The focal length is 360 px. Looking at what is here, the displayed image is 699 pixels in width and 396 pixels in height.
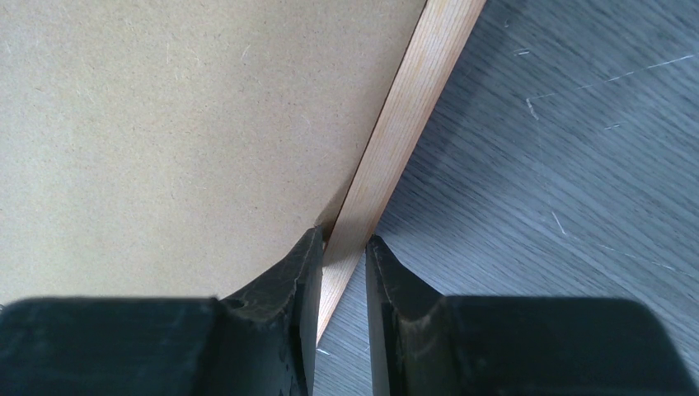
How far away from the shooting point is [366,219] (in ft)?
0.464

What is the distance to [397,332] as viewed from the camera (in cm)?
6.2

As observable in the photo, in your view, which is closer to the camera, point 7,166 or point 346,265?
point 346,265

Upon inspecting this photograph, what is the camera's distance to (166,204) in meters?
0.167

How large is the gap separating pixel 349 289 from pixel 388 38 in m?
0.117

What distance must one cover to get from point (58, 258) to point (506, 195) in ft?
0.801

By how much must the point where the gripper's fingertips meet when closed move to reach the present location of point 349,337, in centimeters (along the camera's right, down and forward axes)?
(0.2, 5.9, 4.6)

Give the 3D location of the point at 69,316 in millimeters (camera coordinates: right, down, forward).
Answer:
(-27, 11, 33)

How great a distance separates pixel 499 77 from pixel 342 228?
0.261 ft

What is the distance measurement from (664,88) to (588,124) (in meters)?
0.022

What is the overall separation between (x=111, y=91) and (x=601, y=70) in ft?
0.589

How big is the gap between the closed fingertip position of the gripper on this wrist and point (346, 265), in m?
0.012

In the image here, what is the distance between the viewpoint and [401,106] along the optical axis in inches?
4.78

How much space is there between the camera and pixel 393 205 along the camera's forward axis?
0.150 metres

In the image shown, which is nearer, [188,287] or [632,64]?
[632,64]

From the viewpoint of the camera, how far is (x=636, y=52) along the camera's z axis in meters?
0.106

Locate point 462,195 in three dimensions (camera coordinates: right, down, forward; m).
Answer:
(0.044, -0.002, 0.140)

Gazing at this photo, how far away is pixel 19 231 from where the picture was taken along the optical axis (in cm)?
20.1

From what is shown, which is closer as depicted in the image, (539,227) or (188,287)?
(539,227)

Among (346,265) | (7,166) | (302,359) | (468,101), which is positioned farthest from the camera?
(7,166)

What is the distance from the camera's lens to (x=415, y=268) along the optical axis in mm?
162

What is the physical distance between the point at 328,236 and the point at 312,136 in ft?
0.147

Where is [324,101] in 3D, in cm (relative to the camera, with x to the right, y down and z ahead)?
(-1.0, -3.6, 12.9)

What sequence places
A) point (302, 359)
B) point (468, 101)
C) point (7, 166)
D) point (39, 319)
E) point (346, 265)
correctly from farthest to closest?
point (7, 166) → point (346, 265) → point (468, 101) → point (302, 359) → point (39, 319)

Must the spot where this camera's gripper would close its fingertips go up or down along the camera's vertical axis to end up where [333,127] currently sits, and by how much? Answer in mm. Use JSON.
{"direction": "up", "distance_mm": 44}

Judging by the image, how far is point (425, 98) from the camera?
0.119m

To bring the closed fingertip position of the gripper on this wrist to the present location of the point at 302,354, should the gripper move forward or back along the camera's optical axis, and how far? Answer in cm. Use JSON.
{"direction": "back", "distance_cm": 5.5}
